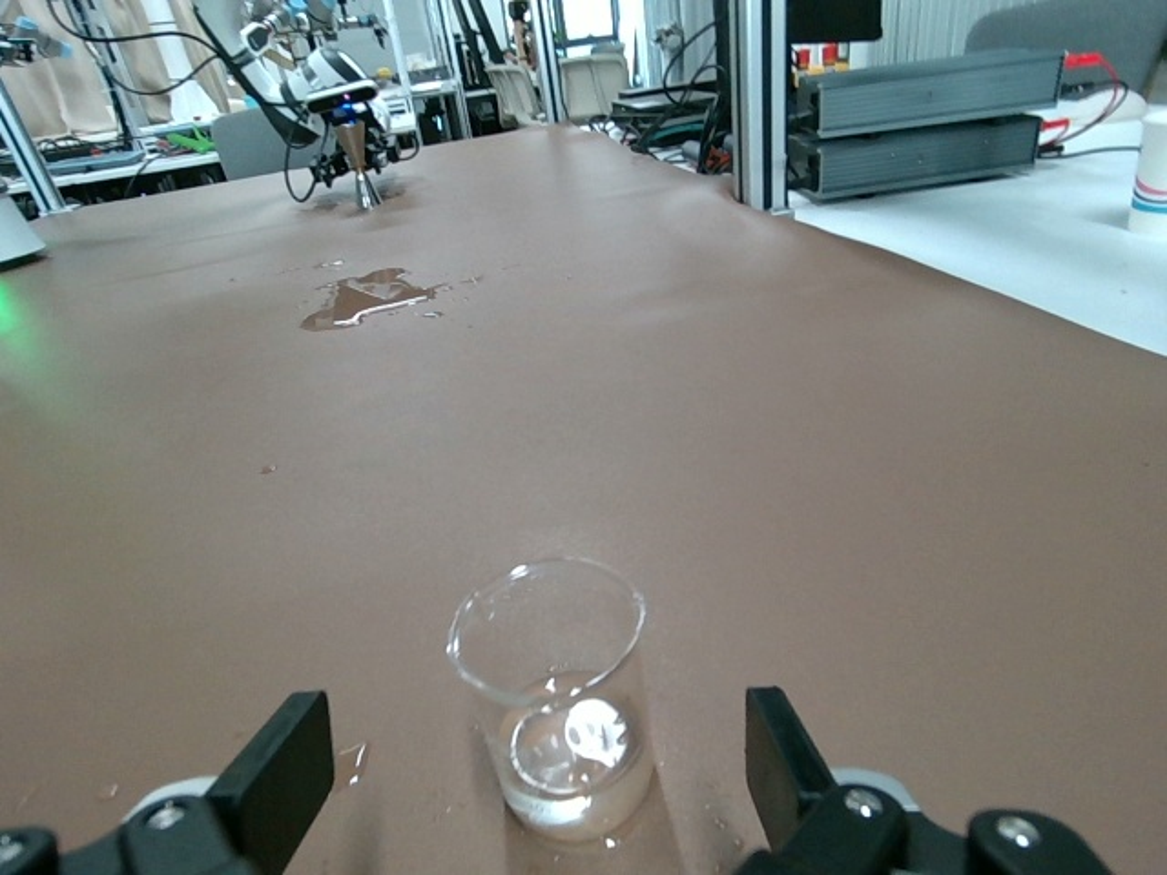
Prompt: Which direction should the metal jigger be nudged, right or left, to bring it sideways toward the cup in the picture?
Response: right

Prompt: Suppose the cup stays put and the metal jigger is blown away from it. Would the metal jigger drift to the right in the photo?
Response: no

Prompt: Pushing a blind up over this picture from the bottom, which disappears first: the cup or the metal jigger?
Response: the cup

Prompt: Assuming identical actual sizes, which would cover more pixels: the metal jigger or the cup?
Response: the cup

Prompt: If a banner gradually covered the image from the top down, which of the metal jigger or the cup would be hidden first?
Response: the metal jigger

